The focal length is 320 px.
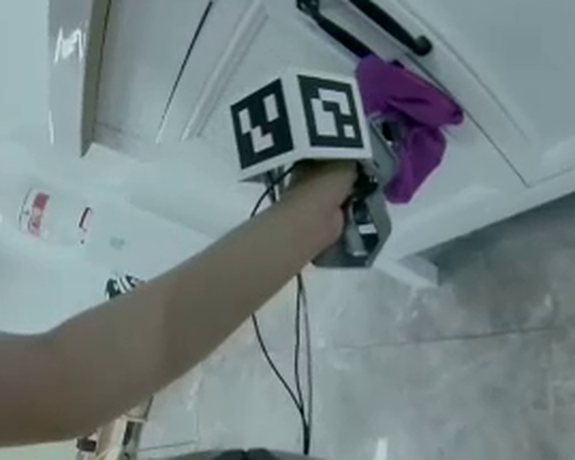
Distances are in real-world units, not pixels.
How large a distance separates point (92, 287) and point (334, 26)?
392.2 cm

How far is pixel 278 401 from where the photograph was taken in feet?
3.38

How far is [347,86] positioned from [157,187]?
130.4 cm

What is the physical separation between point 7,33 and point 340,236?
114.4 centimetres

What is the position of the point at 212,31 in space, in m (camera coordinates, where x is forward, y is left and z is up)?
(0.297, 0.067, 0.197)

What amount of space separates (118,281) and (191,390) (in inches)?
36.85

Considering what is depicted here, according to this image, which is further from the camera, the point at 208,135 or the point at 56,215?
the point at 56,215

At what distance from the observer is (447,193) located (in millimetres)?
468

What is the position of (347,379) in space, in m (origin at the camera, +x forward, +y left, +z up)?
(0.820, -0.172, -0.401)

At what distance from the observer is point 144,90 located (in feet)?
1.18

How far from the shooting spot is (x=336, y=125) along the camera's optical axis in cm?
22.4

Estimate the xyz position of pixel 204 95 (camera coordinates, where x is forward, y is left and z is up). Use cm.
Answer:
(36.7, 9.4, 16.0)

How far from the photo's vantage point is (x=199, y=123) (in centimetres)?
40.4

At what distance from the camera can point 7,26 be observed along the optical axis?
0.69m

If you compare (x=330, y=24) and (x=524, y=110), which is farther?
(x=524, y=110)

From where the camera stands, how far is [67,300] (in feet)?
10.44

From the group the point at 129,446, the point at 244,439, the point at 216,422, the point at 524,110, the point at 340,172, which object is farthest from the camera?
the point at 129,446

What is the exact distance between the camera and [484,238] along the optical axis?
2.183ft

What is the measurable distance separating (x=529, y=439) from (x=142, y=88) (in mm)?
767

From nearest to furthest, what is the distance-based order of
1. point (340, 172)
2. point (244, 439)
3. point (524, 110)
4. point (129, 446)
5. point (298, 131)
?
point (298, 131), point (340, 172), point (524, 110), point (244, 439), point (129, 446)

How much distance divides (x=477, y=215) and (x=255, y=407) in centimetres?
105.3

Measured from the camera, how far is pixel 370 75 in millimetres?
311

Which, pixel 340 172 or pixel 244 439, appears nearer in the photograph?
pixel 340 172
